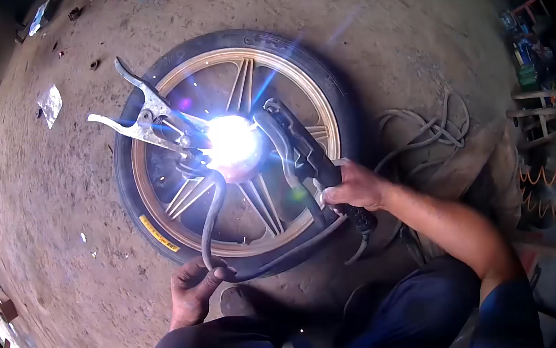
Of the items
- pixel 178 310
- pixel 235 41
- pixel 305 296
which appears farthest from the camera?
pixel 305 296

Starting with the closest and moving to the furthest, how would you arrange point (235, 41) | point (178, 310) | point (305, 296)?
point (178, 310) < point (235, 41) < point (305, 296)

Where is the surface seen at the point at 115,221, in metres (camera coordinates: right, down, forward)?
(-0.445, 0.137, 0.474)

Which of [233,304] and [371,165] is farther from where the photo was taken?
[371,165]

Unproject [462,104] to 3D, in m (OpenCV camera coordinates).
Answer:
(0.749, -0.267, 0.615)

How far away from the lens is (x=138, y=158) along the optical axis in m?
0.434

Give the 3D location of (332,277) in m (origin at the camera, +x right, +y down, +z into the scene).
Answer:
(0.153, 0.286, 0.547)

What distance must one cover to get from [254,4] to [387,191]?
625 millimetres

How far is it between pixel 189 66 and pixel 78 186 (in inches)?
19.51

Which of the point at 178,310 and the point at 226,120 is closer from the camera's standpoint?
the point at 178,310

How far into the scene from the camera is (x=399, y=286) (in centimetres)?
30.6

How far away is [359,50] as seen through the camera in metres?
0.555

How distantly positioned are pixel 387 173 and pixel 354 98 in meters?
0.219

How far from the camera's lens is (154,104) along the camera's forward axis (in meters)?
0.221

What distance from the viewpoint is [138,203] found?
1.370 ft

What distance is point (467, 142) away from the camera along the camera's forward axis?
57.4cm

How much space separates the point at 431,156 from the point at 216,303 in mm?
759

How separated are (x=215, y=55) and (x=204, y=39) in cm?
5.2

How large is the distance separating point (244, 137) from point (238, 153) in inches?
1.55

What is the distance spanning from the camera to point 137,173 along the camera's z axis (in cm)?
42.9

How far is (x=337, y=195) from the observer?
0.318 meters

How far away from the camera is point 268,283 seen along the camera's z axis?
20.49 inches
